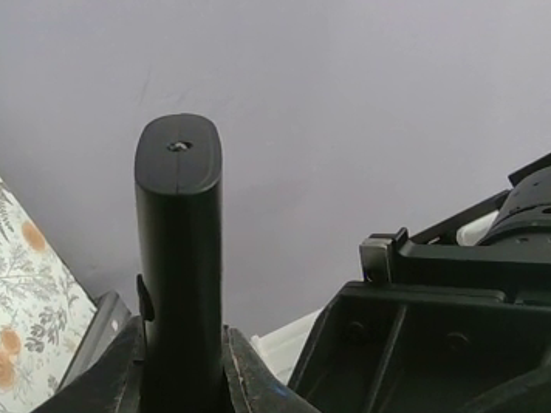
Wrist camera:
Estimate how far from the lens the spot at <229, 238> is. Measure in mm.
783
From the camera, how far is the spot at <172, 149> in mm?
94
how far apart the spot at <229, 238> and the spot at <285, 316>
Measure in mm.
133
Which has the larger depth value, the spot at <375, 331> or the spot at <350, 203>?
spot at <350, 203>
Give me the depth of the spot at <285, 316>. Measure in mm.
818
